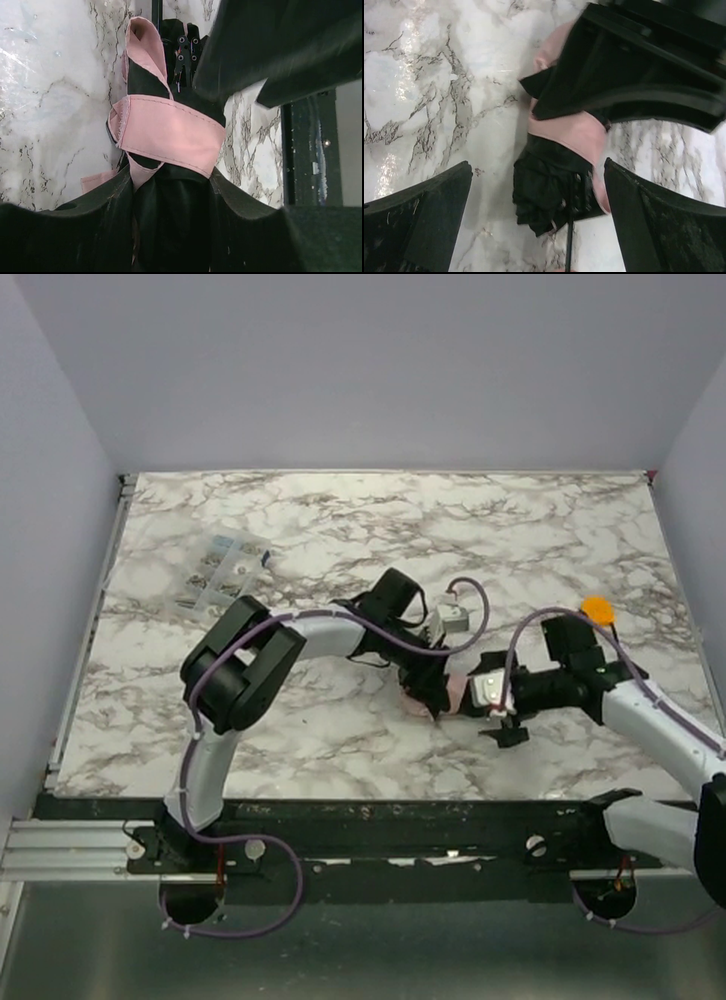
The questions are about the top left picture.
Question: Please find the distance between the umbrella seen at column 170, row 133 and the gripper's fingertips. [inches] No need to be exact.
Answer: 2

